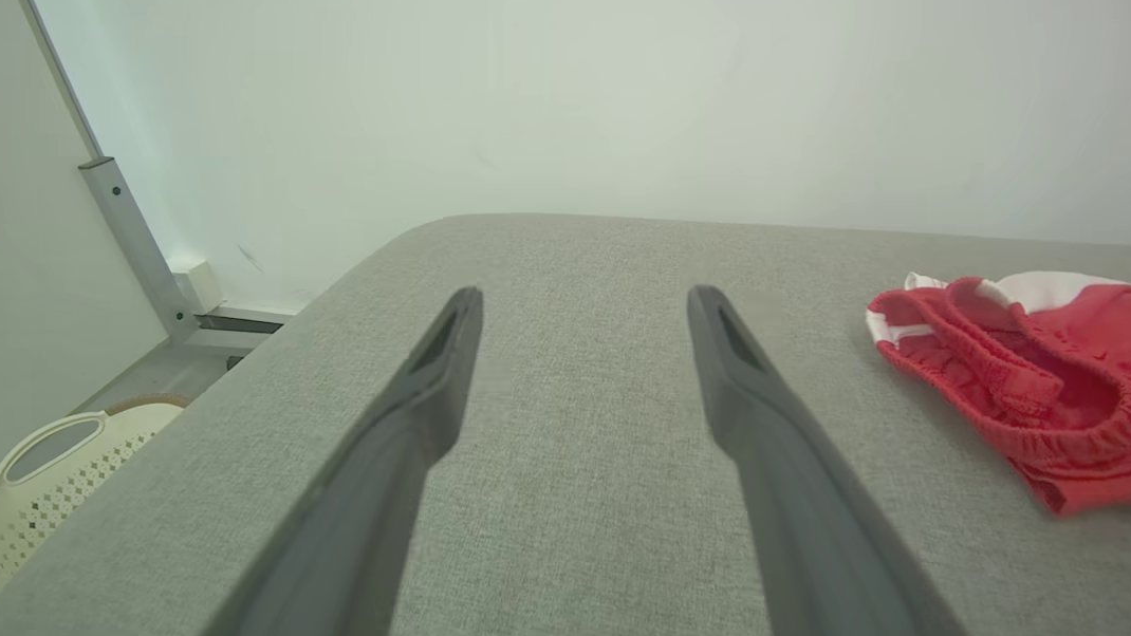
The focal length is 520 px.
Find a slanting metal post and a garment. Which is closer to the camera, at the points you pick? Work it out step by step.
Slanting metal post: at (100, 172), depth ~ 73.3 cm
Garment: at (1092, 370), depth ~ 20.8 cm
Depths: 20.8 < 73.3
Closer: garment
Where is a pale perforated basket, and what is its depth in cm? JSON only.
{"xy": [12, 512], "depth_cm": 51.4}
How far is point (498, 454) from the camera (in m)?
0.257
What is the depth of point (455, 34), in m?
0.622
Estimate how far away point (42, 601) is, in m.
0.214
